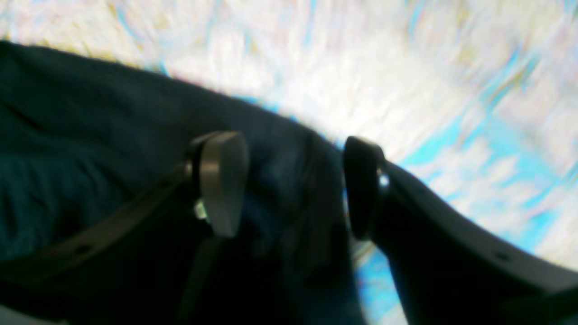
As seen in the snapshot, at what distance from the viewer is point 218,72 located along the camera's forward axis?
0.587 ft

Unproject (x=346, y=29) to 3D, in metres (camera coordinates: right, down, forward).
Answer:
(0.043, -0.101, 0.185)

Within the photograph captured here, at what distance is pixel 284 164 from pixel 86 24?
203 mm

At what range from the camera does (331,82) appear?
0.570 feet

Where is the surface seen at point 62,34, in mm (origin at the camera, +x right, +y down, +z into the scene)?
(-180, -102, 195)

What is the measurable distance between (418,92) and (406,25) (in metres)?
0.057

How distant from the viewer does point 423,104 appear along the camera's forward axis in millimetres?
167

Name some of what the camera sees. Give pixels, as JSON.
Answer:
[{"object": "t-shirt", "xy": [90, 136]}]

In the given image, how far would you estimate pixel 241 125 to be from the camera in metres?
0.147

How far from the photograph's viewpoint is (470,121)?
163 millimetres

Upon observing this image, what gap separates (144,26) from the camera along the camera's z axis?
193 millimetres

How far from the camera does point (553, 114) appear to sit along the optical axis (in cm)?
16.3

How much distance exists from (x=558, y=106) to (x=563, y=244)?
0.304 feet

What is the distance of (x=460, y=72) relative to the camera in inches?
6.83

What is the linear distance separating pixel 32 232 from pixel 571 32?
1.271ft

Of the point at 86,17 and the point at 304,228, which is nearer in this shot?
the point at 304,228

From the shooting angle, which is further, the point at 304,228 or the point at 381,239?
the point at 304,228

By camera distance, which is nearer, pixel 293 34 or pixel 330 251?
pixel 330 251
